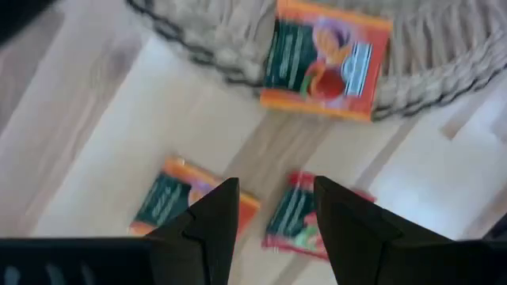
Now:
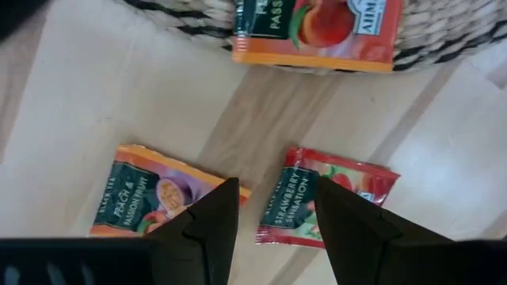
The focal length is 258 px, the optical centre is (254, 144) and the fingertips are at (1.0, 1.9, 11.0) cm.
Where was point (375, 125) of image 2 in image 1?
[358, 159]
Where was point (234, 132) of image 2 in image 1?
[252, 157]
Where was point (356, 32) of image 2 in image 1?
[346, 92]
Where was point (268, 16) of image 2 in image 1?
[288, 76]
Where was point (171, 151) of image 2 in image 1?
[203, 168]
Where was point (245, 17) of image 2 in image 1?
[271, 76]
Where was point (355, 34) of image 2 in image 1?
[345, 93]
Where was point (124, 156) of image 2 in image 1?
[168, 169]
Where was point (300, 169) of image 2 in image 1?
[300, 187]
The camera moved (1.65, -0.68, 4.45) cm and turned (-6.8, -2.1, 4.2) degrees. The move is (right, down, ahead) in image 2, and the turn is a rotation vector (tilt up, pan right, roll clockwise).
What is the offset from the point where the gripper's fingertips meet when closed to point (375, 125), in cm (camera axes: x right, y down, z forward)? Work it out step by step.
Same point in image 1: (358, 159)
Lens distortion: small
Corrected for the turn = (358, 159) rotated by (6.8, 2.1, -4.2) degrees = (369, 120)
Parallax in x = 369 − 375 = -6 px, too small to triangulate
Estimated depth ≈ 14.6 cm
Right of the camera = (x − centre x) × depth ÷ focal length = (375 − 254) × 14.6 ÷ 258 = 6.8 cm
Down from the camera = (y − centre y) × depth ÷ focal length = (125 − 144) × 14.6 ÷ 258 = -1.1 cm
Offset = (right, down, depth) − fingertips = (6.8, -1.1, 14.6) − (1.0, 1.9, 11.0) = (5.8, -3.0, 3.6) cm
Between the fingers? no
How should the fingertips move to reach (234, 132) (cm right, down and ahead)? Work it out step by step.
Same point in image 1: (252, 157)
Lens distortion: small
Corrected for the turn = (252, 157) rotated by (6.8, 2.1, -4.2) degrees = (261, 126)
Parallax in x = 261 − 234 = 27 px
Pixels from centre = 261 − 254 = 7 px
Depth = (focal length × move right − pixels from centre × move ahead) ÷ parallax = (258 × 1.65 − 7 × 4.45) ÷ 27 = (425.7 − 31.15) ÷ 27 = 394.55 ÷ 27 = 14.6 cm
Right of the camera = (x − centre x) × depth ÷ focal length = (234 − 254) × 14.6 ÷ 258 = -1.1 cm
Down from the camera = (y − centre y) × depth ÷ focal length = (132 − 144) × 14.6 ÷ 258 = -0.7 cm
Offset = (right, down, depth) − fingertips = (-1.1, -0.7, 14.6) − (1.0, 1.9, 11.0) = (-2.1, -2.6, 3.6) cm
Between the fingers? no
